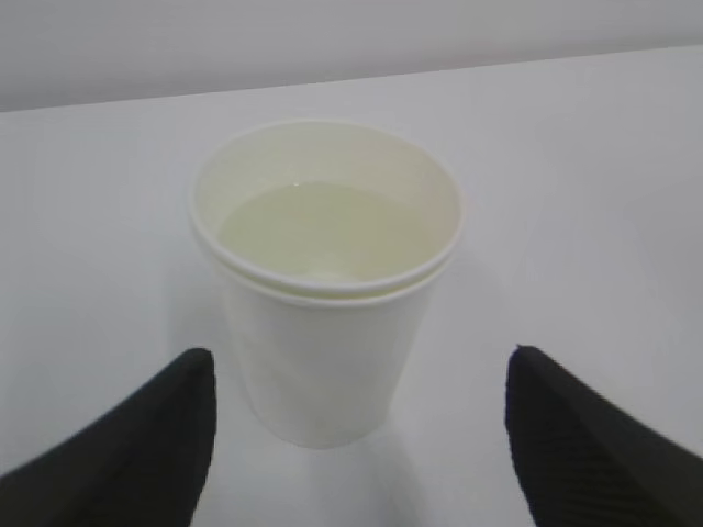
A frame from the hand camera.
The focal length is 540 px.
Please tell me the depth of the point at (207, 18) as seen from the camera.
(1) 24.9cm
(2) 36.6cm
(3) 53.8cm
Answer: (2)
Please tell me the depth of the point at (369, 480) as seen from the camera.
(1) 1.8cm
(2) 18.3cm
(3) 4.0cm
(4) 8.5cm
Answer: (2)
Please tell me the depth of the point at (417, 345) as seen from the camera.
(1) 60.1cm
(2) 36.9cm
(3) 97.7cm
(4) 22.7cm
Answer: (4)
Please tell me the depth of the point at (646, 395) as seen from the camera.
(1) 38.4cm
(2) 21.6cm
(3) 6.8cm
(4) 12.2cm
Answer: (2)
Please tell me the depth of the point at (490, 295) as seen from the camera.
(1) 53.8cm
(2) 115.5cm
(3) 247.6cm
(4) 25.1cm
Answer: (4)
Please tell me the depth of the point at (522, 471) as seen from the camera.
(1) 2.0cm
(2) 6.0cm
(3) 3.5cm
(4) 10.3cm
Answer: (4)
